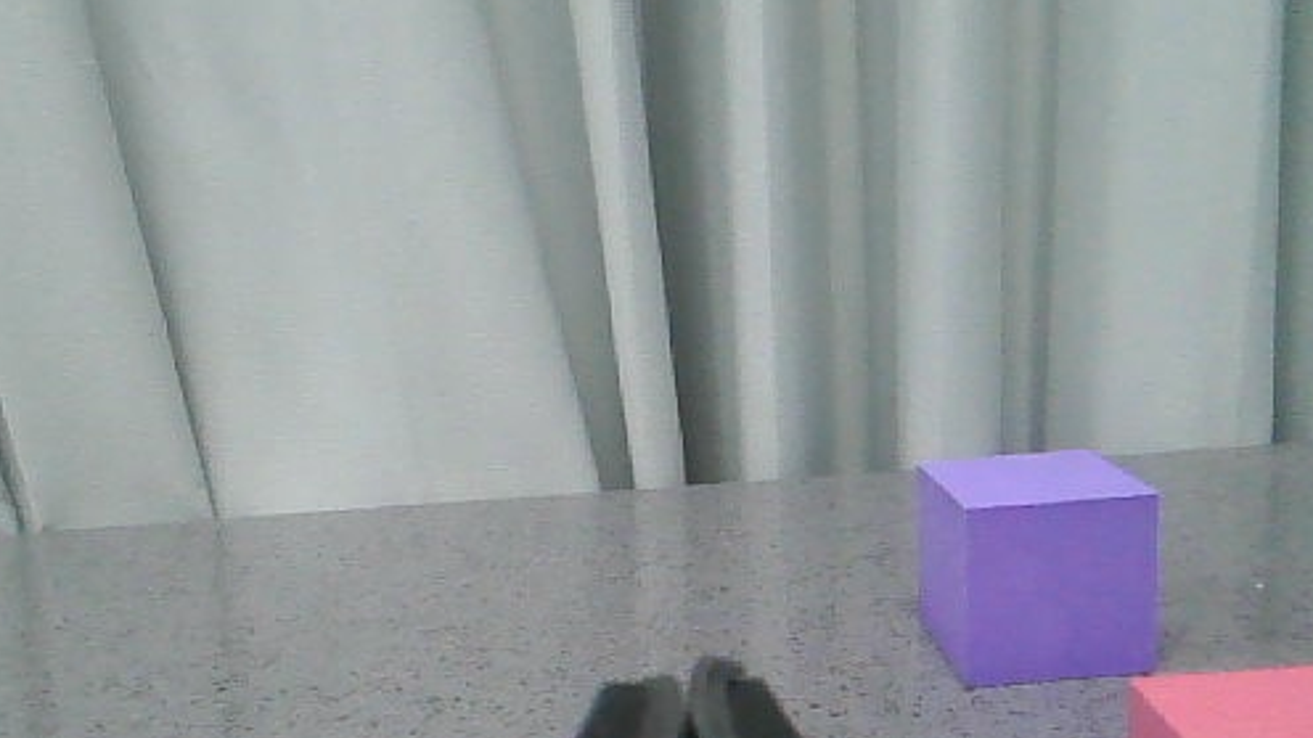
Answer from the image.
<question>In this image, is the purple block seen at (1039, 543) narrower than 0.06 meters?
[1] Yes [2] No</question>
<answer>2</answer>
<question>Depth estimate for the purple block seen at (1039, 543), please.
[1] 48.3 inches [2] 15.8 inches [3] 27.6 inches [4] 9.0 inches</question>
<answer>2</answer>
